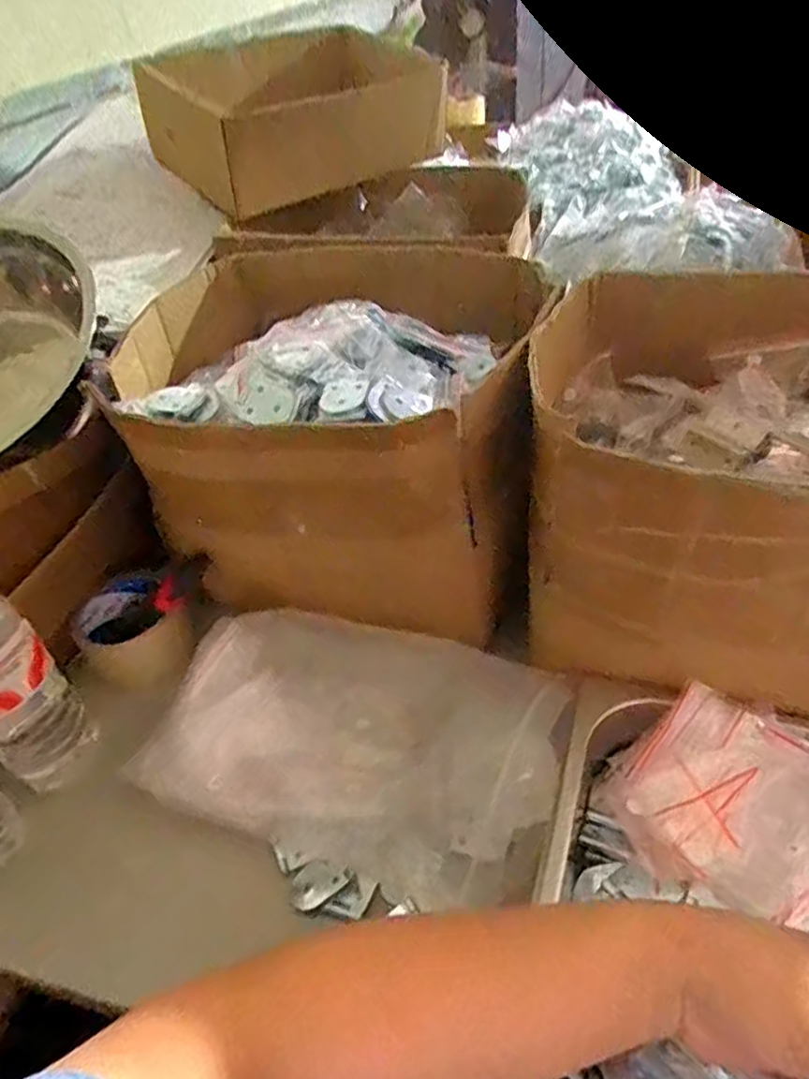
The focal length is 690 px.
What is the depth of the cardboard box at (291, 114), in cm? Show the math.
Edges: (147, 138), (447, 92)
Physical size ≈ 34.0 cm
Apparent size = √((447 − 147)² + (138 − 92)²) = 304 px
Depth = focal length × physical size / apparent size = 690 × 34.0 / 304 = 77.2 cm
